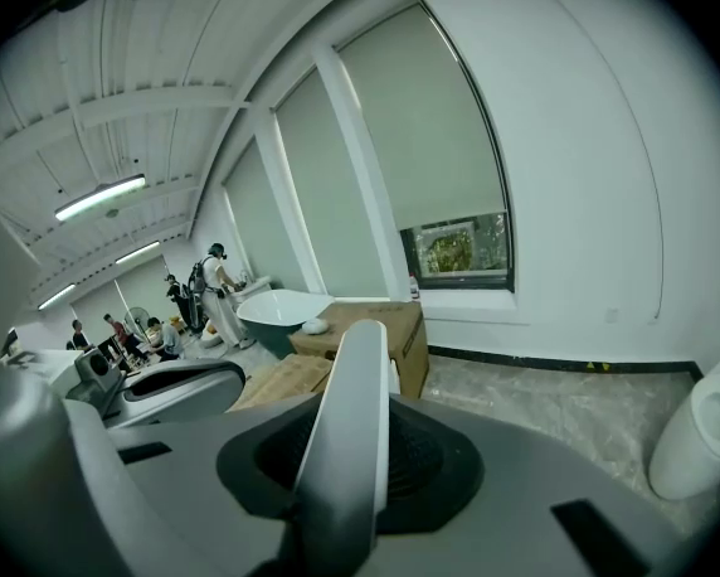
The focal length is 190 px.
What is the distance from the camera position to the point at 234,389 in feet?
0.350

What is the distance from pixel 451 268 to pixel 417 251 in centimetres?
29.5

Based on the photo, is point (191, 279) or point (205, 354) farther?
point (205, 354)

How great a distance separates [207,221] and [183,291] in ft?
5.843

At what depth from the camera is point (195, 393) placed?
0.085 m

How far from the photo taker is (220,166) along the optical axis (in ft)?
6.610

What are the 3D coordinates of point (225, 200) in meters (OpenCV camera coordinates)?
(-2.074, -1.399, 2.464)

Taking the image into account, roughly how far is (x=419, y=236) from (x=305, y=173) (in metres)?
1.098

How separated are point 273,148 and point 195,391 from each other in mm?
2061

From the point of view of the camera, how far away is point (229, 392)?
0.338ft

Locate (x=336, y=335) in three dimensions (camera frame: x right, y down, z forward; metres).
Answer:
(-0.129, 0.262, 1.029)

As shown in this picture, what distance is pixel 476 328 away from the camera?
1095 millimetres

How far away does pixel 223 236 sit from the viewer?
2765 millimetres

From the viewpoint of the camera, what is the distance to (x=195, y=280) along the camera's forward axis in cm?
188.2

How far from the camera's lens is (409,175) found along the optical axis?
1139 millimetres

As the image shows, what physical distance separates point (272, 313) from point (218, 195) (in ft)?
7.024

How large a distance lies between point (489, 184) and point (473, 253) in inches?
18.98

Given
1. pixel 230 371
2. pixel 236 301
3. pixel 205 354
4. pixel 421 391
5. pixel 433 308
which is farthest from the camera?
pixel 205 354

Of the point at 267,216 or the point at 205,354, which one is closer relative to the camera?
the point at 267,216

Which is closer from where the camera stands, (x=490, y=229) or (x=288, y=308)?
(x=490, y=229)

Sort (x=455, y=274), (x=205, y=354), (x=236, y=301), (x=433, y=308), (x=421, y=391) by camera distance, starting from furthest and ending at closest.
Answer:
(x=205, y=354), (x=236, y=301), (x=455, y=274), (x=433, y=308), (x=421, y=391)

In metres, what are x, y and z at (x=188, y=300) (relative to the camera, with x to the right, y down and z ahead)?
(-2.350, 0.136, 2.054)

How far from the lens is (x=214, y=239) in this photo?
3.114 m
